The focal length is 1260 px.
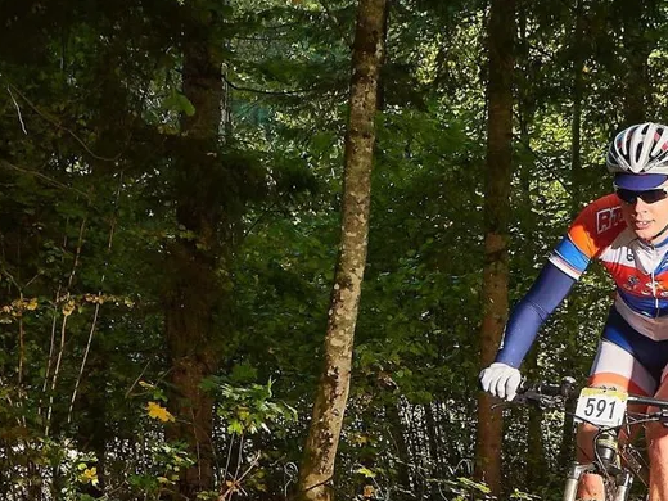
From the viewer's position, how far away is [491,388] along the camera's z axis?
5044mm

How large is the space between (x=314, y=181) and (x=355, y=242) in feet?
12.4

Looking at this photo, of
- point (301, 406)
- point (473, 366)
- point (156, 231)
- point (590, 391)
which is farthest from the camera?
point (473, 366)

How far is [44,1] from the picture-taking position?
12.5 m

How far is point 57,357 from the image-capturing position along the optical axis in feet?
33.8

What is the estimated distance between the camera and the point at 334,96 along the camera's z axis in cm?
1883

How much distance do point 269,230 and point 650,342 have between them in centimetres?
1154

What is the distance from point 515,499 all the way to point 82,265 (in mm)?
5015

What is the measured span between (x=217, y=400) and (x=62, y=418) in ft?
4.56

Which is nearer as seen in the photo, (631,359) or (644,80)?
(631,359)

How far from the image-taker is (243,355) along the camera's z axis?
54.9 feet

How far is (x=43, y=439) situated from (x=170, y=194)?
158 inches

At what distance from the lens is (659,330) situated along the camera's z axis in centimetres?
582

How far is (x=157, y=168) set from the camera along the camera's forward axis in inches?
533

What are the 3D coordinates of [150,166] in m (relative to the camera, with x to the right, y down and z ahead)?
(-1.81, -0.84, 13.42)

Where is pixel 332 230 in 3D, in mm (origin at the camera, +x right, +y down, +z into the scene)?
(0, -301, 19889)

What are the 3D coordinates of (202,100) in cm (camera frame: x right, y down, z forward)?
(-143, -167, 1477)

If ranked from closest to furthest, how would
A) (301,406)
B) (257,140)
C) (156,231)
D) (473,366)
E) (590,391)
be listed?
(590,391) → (156,231) → (301,406) → (473,366) → (257,140)

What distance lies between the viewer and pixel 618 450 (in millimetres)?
5192

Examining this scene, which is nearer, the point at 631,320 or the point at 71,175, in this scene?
the point at 631,320

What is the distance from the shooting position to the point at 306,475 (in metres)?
11.1

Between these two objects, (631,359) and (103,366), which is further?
(103,366)

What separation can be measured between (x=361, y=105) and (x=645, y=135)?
222 inches
